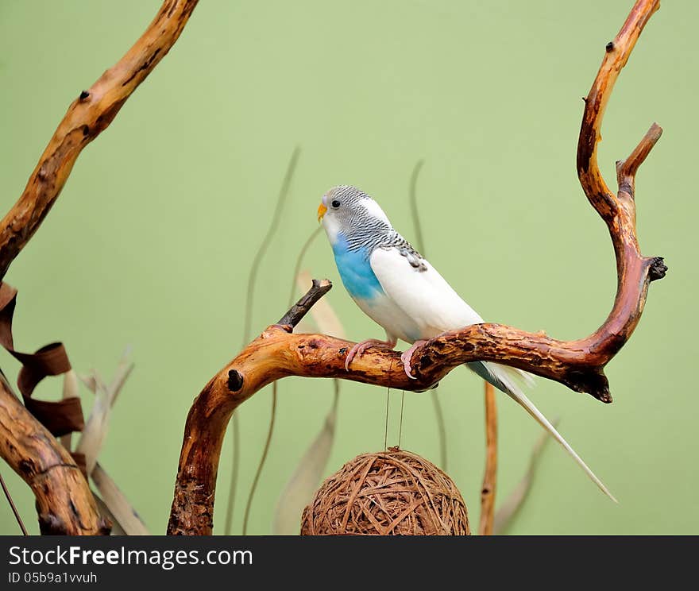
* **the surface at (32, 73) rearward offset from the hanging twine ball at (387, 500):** 25cm
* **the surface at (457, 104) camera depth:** 68cm
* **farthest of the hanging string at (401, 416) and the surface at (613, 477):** the surface at (613, 477)
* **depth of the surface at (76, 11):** 70cm
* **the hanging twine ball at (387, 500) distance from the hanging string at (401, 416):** 5cm
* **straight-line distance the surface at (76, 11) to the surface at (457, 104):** 25cm
